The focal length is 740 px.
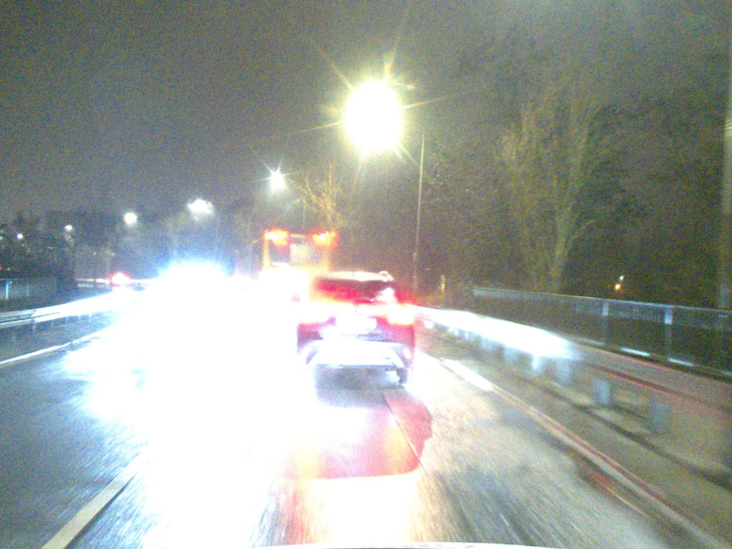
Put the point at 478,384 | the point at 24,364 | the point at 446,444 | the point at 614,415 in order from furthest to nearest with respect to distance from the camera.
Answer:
1. the point at 24,364
2. the point at 478,384
3. the point at 614,415
4. the point at 446,444

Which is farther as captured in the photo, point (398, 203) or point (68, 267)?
point (398, 203)

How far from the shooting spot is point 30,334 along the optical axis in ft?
52.4

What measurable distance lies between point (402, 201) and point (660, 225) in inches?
1313

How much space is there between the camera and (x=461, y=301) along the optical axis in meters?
28.9

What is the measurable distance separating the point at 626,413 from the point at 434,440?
2.30m

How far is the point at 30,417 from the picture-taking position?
8.05m

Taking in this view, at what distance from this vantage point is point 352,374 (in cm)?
950

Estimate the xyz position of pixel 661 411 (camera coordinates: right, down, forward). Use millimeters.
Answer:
(2779, 1224, 6909)

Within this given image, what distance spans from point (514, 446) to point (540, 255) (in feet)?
47.3

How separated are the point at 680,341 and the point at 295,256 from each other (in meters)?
16.9

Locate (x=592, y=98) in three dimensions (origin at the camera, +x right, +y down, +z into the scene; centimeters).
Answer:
(612, -454, 1984)

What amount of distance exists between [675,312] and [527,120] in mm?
8328

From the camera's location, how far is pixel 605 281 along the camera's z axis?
28.8 meters

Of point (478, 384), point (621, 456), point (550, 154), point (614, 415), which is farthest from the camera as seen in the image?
point (550, 154)

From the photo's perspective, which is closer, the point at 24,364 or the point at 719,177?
the point at 24,364

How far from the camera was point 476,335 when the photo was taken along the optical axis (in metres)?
14.8

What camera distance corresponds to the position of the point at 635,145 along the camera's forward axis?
62.5ft

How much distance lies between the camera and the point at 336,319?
960cm

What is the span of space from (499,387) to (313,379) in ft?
8.23

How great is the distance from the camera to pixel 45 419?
7.81 meters

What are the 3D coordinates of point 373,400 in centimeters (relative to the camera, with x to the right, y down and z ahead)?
(9, 150, 924)

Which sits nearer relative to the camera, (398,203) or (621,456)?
(621,456)
